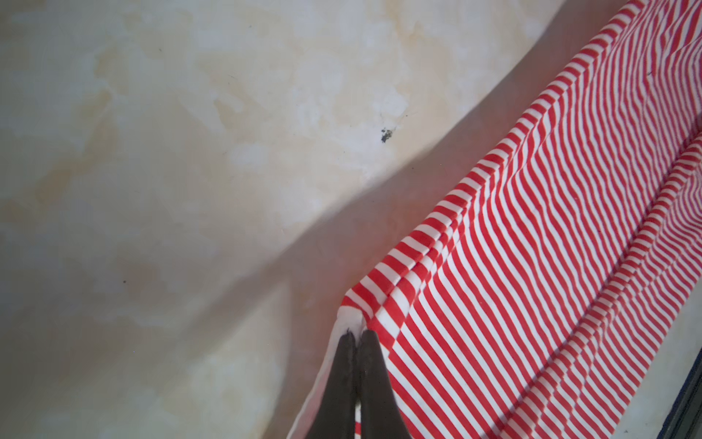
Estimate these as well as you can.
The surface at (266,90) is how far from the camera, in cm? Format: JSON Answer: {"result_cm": 12}
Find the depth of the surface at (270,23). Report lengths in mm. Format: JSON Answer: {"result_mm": 121}
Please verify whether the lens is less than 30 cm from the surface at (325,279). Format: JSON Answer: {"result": true}
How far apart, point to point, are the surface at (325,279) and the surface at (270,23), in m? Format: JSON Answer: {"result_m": 0.12}
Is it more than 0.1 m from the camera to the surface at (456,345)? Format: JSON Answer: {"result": true}
